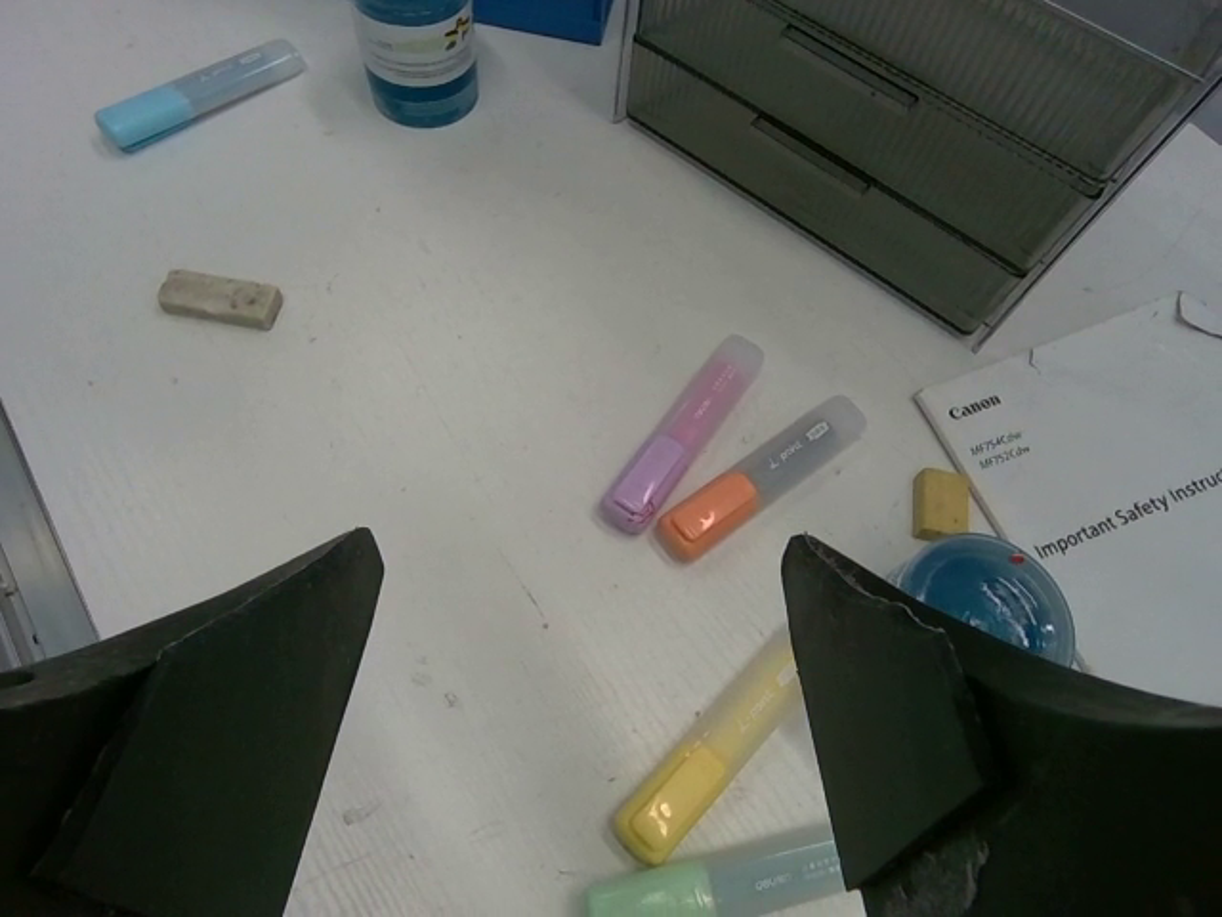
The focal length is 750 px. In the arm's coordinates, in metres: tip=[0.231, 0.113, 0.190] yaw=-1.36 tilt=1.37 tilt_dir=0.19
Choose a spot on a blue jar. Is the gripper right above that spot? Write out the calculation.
Blue jar: pixel (417, 42)
Spot straight below the gripper: (552, 710)
Gap right in the image ≈ -0.088 m
Gap up in the image ≈ 0.327 m
Image right, in the arm's axes = (cos(yaw), sin(yaw)) = (cos(-1.36), sin(-1.36)) = (0.209, -0.978)
Image up, in the arm's axes = (-sin(yaw), cos(yaw)) = (0.978, 0.209)
Move = gap right · image right + gap up · image up = -0.088 · (0.209, -0.978) + 0.327 · (0.978, 0.209) = (0.301, 0.154) m
Goal = tip + move = (0.231, 0.113) + (0.301, 0.154) = (0.532, 0.267) m
Length of the move = √(0.301² + 0.154²) = 0.338 m
Lined up (within 0.02 m)? 0.338 ≥ 0.02, so no
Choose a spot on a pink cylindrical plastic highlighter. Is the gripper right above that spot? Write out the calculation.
Pink cylindrical plastic highlighter: pixel (715, 390)
Spot straight below the gripper: (552, 710)
Gap right in the image ≈ 0.072 m
Gap up in the image ≈ 0.148 m
Image right, in the arm's axes = (cos(yaw), sin(yaw)) = (cos(-1.36), sin(-1.36)) = (0.209, -0.978)
Image up, in the arm's axes = (-sin(yaw), cos(yaw)) = (0.978, 0.209)
Move = gap right · image right + gap up · image up = 0.072 · (0.209, -0.978) + 0.148 · (0.978, 0.209) = (0.160, -0.039) m
Goal = tip + move = (0.231, 0.113) + (0.160, -0.039) = (0.391, 0.074) m
Length of the move = √(0.160² + (-0.039)²) = 0.165 m
Lined up (within 0.02 m)? 0.165 ≥ 0.02, so no
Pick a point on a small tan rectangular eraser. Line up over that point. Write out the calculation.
Small tan rectangular eraser: pixel (193, 295)
Spot straight below the gripper: (552, 710)
Gap right in the image ≈ -0.184 m
Gap up in the image ≈ 0.189 m
Image right, in the arm's axes = (cos(yaw), sin(yaw)) = (cos(-1.36), sin(-1.36)) = (0.209, -0.978)
Image up, in the arm's axes = (-sin(yaw), cos(yaw)) = (0.978, 0.209)
Move = gap right · image right + gap up · image up = -0.184 · (0.209, -0.978) + 0.189 · (0.978, 0.209) = (0.146, 0.219) m
Goal = tip + move = (0.231, 0.113) + (0.146, 0.219) = (0.377, 0.332) m
Length of the move = √(0.146² + 0.219²) = 0.263 m
Lined up to begin with (within 0.02 m)? 0.263 ≥ 0.02, so no
